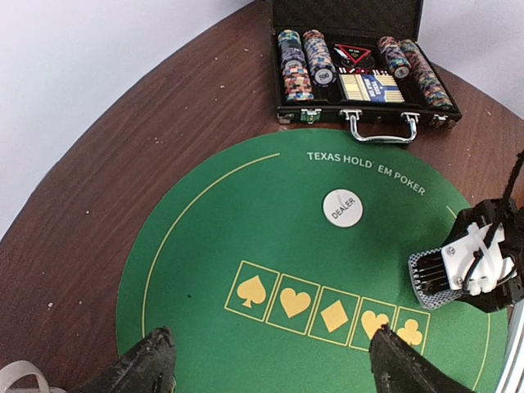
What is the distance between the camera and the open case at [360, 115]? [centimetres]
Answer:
35.3 centimetres.
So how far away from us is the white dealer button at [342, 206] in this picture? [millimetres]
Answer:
315 millimetres.
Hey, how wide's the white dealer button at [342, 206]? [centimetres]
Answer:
4.9 centimetres.
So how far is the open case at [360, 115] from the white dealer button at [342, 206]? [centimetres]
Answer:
13.8 centimetres.
